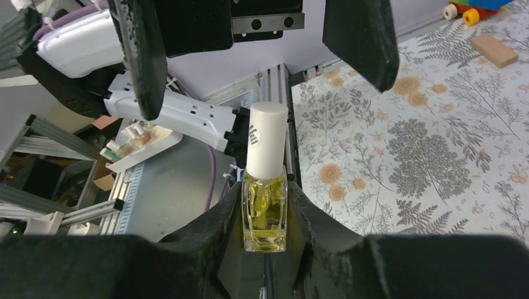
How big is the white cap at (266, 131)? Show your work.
Actual size: about 3.2 cm
Edge pixels: (263, 179), (269, 102)
Size in pixels = sqrt((269 - 263)^2 + (179 - 102)^2) = 77 px
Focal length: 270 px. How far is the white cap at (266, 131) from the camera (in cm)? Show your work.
Distance from the camera = focal length * actual size / size in pixels = 270 * 3.2 / 77 = 11.2 cm
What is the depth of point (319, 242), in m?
0.066
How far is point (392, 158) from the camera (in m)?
0.445
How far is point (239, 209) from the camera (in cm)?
11.0
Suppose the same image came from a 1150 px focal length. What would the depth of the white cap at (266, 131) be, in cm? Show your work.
Distance from the camera = focal length * actual size / size in pixels = 1150 * 3.2 / 77 = 47.8 cm
